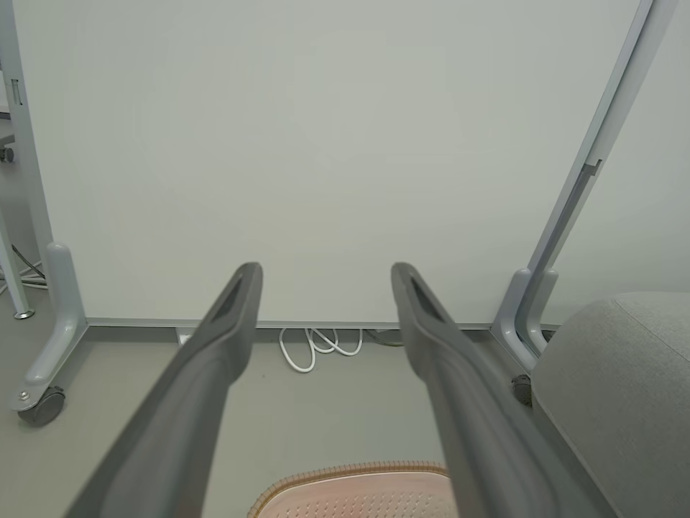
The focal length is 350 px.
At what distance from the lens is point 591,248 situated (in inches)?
32.29

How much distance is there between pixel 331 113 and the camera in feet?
1.867

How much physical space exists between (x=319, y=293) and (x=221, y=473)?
358 mm

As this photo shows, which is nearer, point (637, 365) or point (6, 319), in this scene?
point (637, 365)

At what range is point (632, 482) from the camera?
447 millimetres

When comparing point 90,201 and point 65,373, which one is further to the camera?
point 65,373

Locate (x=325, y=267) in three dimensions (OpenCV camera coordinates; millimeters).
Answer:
(-41, 16, 715)

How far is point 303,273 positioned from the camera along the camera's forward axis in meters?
0.712

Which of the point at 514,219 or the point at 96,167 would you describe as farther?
the point at 514,219

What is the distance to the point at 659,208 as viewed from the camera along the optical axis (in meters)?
0.790

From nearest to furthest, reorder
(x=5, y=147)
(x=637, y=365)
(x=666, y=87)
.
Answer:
1. (x=637, y=365)
2. (x=666, y=87)
3. (x=5, y=147)

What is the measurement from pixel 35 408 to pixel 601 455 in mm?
858

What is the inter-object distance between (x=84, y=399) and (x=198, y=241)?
348 mm

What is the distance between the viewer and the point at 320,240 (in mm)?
682

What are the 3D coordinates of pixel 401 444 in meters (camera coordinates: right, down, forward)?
(0.103, 0.338, 0.648)

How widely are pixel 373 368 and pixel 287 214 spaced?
40.2 cm

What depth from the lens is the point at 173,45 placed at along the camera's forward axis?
1.587 feet

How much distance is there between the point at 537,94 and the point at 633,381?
482 millimetres

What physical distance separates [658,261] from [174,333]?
119.6cm

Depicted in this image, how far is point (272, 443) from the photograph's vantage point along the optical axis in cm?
60.9

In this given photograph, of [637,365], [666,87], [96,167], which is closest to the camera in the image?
[637,365]

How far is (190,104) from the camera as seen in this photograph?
1.726 feet

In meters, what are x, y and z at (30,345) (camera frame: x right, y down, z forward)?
(-0.648, 0.179, 0.693)
